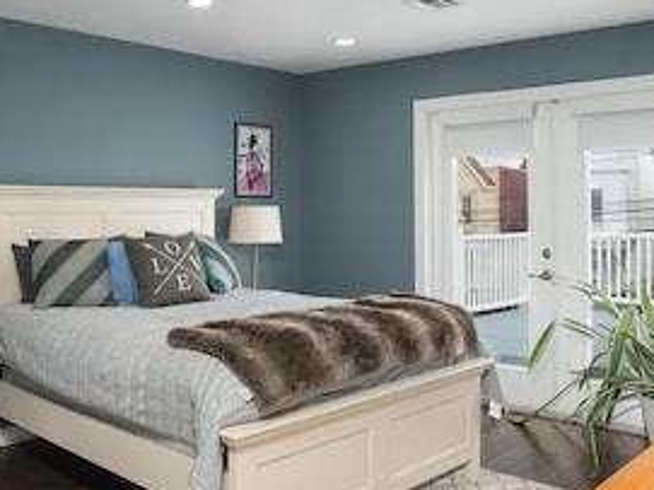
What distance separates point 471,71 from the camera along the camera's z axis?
201 inches

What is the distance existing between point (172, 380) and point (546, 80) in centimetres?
311

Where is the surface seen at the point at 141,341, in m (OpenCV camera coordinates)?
(-0.74, 0.38, 3.10)

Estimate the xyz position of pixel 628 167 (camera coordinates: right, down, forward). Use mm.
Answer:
(1768, -462, 4599)

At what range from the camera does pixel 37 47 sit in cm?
433

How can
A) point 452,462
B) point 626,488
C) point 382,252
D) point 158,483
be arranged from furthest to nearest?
1. point 382,252
2. point 452,462
3. point 158,483
4. point 626,488

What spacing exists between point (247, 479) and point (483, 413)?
267 centimetres

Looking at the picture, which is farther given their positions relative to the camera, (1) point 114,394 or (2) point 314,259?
(2) point 314,259

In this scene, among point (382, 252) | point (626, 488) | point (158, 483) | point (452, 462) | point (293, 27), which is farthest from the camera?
point (382, 252)

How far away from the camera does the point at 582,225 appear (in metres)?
4.75

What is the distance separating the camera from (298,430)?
9.26ft

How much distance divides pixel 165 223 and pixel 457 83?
7.00 feet

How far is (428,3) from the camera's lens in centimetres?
393

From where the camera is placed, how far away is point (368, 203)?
568cm

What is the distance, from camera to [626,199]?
15.1 feet

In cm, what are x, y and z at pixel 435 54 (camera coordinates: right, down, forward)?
(74, -131, 525)

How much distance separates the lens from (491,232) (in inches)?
209

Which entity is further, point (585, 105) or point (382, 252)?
point (382, 252)

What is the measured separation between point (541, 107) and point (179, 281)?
2.48 metres

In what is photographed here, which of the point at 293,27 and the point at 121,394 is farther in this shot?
the point at 293,27

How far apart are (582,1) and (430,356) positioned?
1.99 m

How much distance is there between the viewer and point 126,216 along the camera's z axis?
15.4 feet

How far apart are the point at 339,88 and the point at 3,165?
257 centimetres
